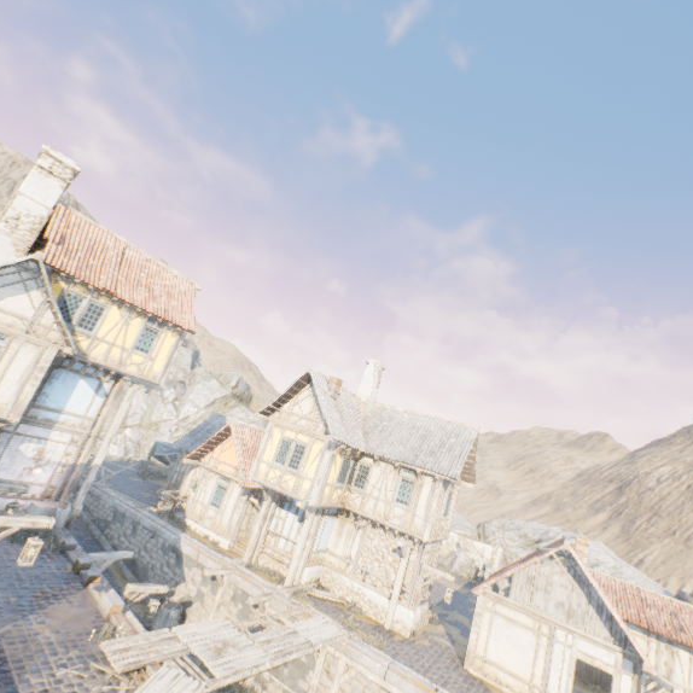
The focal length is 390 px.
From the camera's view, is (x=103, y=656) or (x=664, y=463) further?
(x=664, y=463)

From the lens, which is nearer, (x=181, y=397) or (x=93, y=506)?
(x=93, y=506)

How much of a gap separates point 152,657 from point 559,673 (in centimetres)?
1431

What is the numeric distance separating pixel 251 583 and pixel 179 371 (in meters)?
43.0

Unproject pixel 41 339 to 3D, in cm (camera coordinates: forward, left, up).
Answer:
(1559, 1190, 24)

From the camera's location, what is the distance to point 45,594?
12.0m

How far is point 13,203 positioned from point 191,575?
60.0 ft

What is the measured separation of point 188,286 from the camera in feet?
71.8

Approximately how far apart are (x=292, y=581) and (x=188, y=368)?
146 feet

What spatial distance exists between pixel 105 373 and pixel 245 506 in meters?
10.1

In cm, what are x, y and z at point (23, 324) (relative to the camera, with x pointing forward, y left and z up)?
(1523, 1229, 83)

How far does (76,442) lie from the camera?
57.4 feet

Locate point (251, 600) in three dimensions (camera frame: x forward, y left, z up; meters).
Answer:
(15.72, 3.78, -10.24)

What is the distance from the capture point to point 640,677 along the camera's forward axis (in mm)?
13159

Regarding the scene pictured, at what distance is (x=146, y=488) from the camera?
28.5 m

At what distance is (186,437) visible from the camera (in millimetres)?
29055

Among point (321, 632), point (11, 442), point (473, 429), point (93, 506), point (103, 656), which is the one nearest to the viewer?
point (103, 656)

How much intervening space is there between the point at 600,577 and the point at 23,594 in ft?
94.1

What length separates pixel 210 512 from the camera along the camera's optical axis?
884 inches

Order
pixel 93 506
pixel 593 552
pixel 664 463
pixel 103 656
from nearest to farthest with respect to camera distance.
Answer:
pixel 103 656 → pixel 93 506 → pixel 593 552 → pixel 664 463

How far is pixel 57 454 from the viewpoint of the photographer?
1702cm

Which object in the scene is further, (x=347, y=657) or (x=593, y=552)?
(x=593, y=552)

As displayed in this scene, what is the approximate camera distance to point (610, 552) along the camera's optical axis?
3763cm
